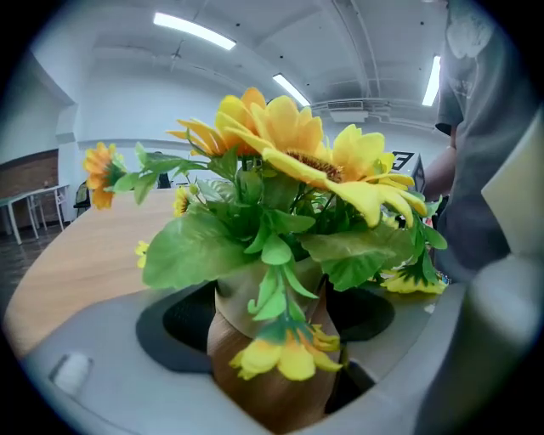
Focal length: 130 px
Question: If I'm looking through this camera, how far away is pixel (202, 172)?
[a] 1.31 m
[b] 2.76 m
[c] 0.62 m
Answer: b

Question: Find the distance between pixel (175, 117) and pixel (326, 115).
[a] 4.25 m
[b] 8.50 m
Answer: a

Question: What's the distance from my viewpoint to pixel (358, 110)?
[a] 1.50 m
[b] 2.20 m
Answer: b

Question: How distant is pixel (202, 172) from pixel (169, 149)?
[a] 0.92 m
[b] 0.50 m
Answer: a

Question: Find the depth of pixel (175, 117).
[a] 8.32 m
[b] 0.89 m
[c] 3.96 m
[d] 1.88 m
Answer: d

